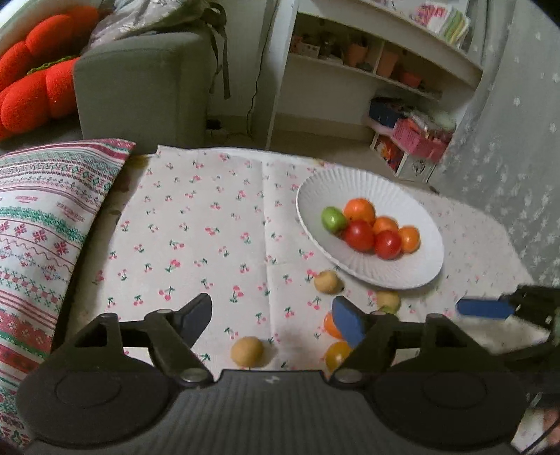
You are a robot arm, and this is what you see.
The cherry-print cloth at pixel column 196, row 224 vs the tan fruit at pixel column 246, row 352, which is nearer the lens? The tan fruit
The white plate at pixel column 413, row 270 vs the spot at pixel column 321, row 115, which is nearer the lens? The white plate at pixel column 413, row 270
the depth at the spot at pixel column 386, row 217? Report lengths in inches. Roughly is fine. 13 in
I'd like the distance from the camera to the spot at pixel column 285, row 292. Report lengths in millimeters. 262 mm
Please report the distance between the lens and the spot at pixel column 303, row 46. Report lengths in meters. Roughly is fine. 0.87 m
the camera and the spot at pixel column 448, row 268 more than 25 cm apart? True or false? True
